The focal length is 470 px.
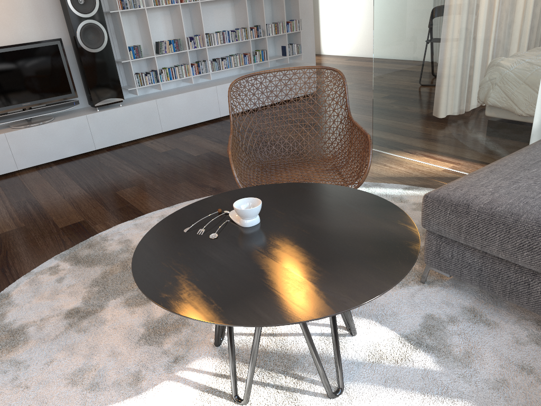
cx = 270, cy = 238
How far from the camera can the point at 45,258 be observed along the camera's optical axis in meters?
2.45

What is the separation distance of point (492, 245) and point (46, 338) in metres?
1.69

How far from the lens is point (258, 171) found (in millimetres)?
2711

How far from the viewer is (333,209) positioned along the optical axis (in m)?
1.53

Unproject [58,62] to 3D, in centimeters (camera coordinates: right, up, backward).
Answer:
(-174, 145, -385)

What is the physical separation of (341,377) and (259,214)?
58 cm

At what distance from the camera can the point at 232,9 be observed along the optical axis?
4.79 metres

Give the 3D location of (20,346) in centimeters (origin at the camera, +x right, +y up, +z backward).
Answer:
(-97, -42, -181)

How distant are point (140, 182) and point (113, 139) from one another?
1079 millimetres

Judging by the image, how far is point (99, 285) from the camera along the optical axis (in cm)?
214

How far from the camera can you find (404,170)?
3040 mm

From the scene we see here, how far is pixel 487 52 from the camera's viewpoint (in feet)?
8.27

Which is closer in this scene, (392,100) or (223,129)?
(392,100)

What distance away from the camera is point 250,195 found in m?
1.70

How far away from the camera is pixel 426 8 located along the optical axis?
2.72m

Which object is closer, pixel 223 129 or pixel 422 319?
pixel 422 319

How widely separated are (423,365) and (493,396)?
22cm

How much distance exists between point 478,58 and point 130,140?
2.95m

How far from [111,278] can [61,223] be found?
87cm

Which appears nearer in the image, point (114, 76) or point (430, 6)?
point (430, 6)

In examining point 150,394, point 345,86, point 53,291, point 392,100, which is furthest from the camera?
point 392,100

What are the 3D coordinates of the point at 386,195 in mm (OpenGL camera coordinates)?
(671, 243, -2690)

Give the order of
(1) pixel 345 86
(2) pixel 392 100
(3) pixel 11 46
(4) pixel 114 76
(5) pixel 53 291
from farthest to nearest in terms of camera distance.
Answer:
(4) pixel 114 76
(3) pixel 11 46
(2) pixel 392 100
(1) pixel 345 86
(5) pixel 53 291
